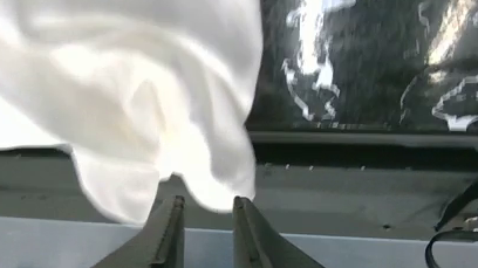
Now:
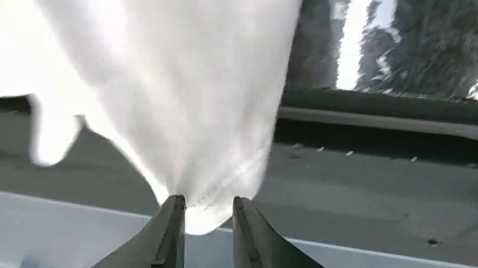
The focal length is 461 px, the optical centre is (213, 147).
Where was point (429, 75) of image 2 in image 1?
[365, 112]
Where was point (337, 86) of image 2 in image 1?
[296, 122]
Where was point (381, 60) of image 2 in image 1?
[327, 105]
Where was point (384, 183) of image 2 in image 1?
[342, 186]
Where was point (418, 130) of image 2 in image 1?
[364, 145]
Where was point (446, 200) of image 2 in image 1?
[393, 194]
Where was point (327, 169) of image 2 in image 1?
[294, 179]
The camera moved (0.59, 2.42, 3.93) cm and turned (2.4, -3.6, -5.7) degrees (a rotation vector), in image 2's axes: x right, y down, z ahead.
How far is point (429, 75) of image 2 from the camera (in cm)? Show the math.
Same point in image 1: (365, 112)
Lens distortion: small
Corrected for the turn = (365, 112) rotated by (-2.4, 3.6, 5.7) degrees = (399, 148)
Disparity in y = 148 - 75 = 73 px
Pixels from centre = 148 - 147 = 1 px
Depth = (focal length · move down - pixels from centre · move ahead) / disparity = (461 · 2.42 - 1 · 3.93) / 73 = (1115.62 - 3.93) / 73 = 1111.69 / 73 = 15.2 cm
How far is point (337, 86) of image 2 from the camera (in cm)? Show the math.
Same point in image 1: (296, 122)
Lens distortion: small
Corrected for the turn = (296, 122) rotated by (-2.4, 3.6, 5.7) degrees = (327, 151)
Disparity in y = 151 - 86 = 65 px
Pixels from centre = 151 - 147 = 4 px
Depth = (focal length · move down - pixels from centre · move ahead) / disparity = (461 · 2.42 - 4 · 3.93) / 65 = (1115.62 - 15.72) / 65 = 1099.9 / 65 = 16.9 cm
